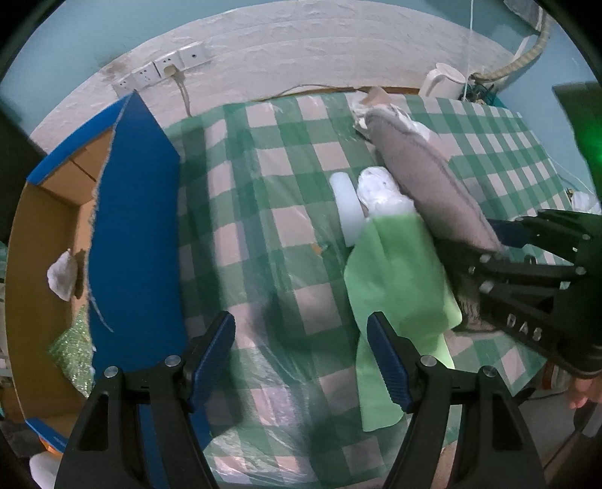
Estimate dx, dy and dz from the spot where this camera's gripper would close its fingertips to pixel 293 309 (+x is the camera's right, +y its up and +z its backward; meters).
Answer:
(-0.004, -0.007, -0.039)

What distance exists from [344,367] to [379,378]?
1.29 inches

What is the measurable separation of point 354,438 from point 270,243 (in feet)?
0.582

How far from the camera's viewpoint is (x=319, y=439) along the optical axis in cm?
14.0

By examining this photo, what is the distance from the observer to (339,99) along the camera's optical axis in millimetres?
229

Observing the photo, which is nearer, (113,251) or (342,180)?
(113,251)

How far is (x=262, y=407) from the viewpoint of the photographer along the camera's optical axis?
15.3cm

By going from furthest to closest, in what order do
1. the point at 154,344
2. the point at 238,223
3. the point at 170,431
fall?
1. the point at 238,223
2. the point at 154,344
3. the point at 170,431

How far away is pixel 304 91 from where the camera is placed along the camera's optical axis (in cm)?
70.4

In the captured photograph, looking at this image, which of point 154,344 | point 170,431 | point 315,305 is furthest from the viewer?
point 315,305

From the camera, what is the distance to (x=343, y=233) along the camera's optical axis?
194 mm

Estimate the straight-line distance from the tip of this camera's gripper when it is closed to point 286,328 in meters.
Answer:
0.042

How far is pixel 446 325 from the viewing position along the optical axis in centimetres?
14.6

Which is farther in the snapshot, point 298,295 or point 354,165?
point 354,165

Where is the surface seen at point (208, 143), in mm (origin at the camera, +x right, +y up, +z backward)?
(-104, 126, -227)

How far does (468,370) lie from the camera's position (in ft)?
0.511

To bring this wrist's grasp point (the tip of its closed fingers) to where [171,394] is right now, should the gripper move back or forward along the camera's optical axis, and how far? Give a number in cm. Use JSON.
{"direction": "back", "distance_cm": 7.7}

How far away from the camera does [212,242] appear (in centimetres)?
19.5

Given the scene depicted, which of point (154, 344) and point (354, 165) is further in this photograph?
point (354, 165)

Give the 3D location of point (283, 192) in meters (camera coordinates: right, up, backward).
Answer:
(-0.014, 0.054, -0.199)

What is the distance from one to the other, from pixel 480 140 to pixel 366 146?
0.700 feet

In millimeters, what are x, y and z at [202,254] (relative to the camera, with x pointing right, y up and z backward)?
(-87, -1, -197)

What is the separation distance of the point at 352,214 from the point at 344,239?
2.2cm

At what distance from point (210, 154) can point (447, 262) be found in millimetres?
245

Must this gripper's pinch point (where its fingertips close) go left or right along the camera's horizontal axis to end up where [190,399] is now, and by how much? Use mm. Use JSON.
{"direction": "left", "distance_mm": 35}

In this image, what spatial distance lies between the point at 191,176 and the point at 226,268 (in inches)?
4.64

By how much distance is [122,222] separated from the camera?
0.116 m
